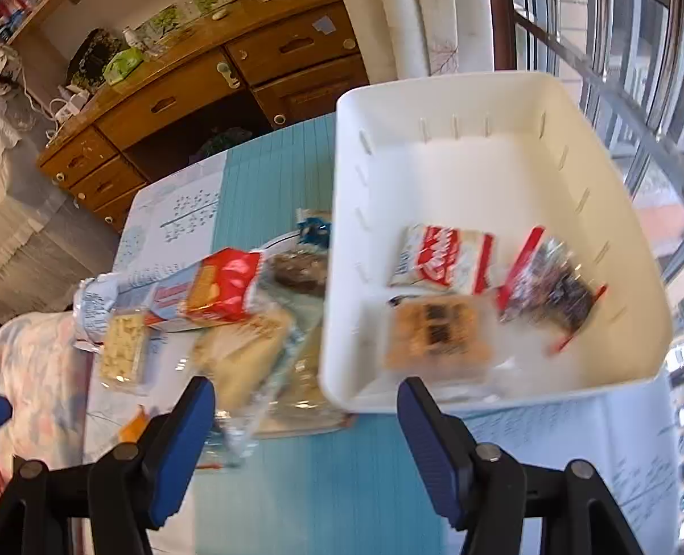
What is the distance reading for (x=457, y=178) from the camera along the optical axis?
13.87 inches

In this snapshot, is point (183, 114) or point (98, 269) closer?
point (183, 114)

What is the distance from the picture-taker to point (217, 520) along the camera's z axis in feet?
0.82

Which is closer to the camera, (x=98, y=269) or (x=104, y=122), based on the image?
(x=104, y=122)

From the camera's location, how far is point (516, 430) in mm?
229

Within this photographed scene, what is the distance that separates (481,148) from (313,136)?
226mm

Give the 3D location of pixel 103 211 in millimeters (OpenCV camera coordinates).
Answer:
(-937, -277, 1129)

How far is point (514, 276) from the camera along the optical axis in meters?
0.27

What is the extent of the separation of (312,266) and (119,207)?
3.920 ft

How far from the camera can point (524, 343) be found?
10.11 inches

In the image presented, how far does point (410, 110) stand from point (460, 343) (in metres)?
0.26

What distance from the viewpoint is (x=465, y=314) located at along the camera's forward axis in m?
0.24

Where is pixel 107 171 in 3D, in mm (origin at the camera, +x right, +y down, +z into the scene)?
(-802, -383, 969)

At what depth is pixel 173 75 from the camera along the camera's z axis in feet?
2.43

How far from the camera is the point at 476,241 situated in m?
0.30

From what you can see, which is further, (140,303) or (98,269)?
(98,269)

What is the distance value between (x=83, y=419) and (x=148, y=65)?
100.1cm

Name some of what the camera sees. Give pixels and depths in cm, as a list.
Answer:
- brown cookie pack (441,337): 22.8 cm
- dark bag (555,286): 25.4 cm
- white bin (493,92): 31.7 cm
